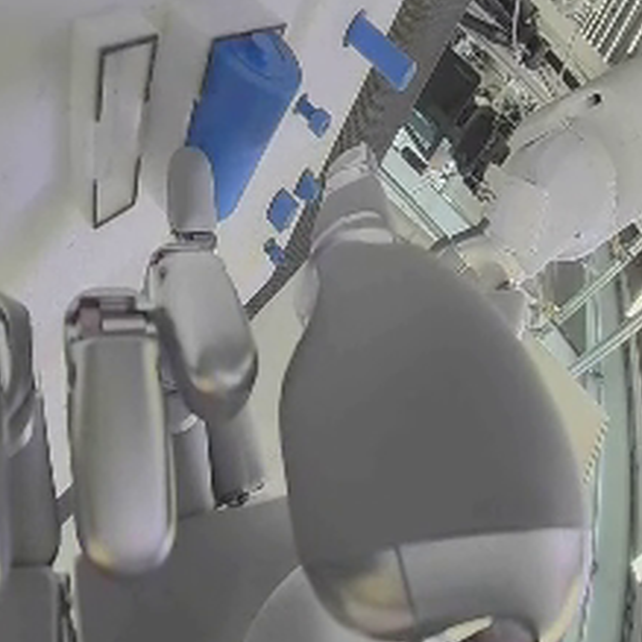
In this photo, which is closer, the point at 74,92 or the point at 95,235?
the point at 74,92

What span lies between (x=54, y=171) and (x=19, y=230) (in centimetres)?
1.9

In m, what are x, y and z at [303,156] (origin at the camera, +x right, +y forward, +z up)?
(-0.012, 0.289, 0.100)

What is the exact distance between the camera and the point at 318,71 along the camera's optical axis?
0.679 ft

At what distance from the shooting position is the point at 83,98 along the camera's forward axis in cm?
8.4

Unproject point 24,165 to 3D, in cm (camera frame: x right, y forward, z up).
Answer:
(-8.2, 8.6, 3.3)

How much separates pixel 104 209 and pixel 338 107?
225 mm

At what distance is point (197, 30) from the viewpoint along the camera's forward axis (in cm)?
9.6

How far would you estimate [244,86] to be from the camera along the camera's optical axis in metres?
0.105

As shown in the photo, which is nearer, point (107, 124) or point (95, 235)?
point (107, 124)

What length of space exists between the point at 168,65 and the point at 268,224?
221 millimetres

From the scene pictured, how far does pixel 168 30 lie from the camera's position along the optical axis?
0.317ft

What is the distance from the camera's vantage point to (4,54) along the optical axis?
0.062 m

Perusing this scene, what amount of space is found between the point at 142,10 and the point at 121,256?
0.097m

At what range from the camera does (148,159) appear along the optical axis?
12.3cm

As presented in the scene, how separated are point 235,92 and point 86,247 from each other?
0.080 m

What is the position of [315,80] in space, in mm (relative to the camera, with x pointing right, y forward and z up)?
(-2, 211, 111)

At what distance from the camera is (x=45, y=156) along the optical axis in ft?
0.300

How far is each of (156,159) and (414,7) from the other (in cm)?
29.6

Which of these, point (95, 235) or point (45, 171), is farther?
point (95, 235)

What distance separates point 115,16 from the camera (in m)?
0.082
